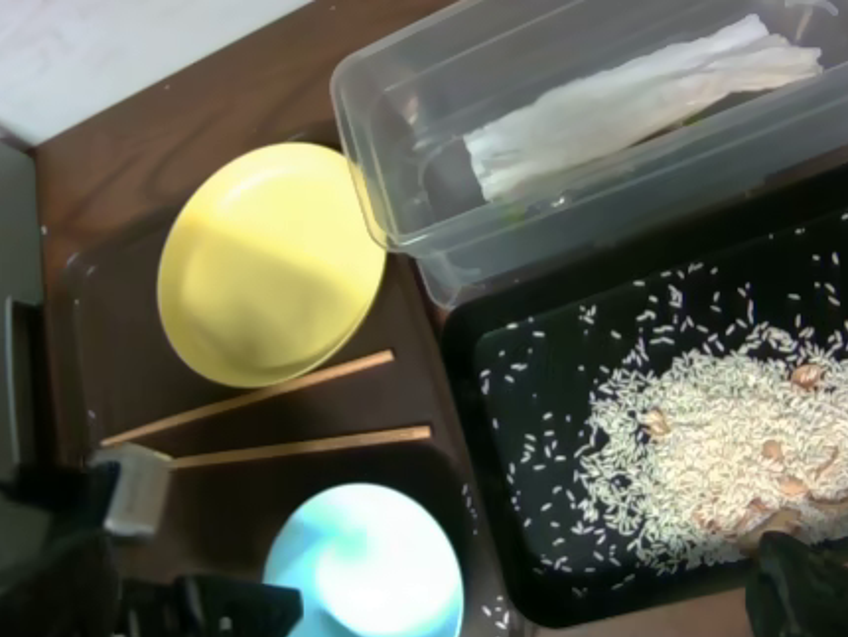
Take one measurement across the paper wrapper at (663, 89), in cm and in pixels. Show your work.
Real span ≈ 20.1 cm
Opposite edges: (474, 168), (786, 39)
Apparent span = √((786 − 474)² + (168 − 39)²) = 338 px
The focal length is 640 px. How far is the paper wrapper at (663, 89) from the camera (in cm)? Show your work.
Distance = focal length × real span / apparent span = 640 × 20.1 / 338 = 38.1 cm
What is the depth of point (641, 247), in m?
0.375
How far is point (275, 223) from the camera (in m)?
0.488
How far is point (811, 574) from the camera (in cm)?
8.0
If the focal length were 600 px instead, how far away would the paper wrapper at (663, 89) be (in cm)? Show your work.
Distance = focal length × real span / apparent span = 600 × 20.1 / 338 = 35.7 cm
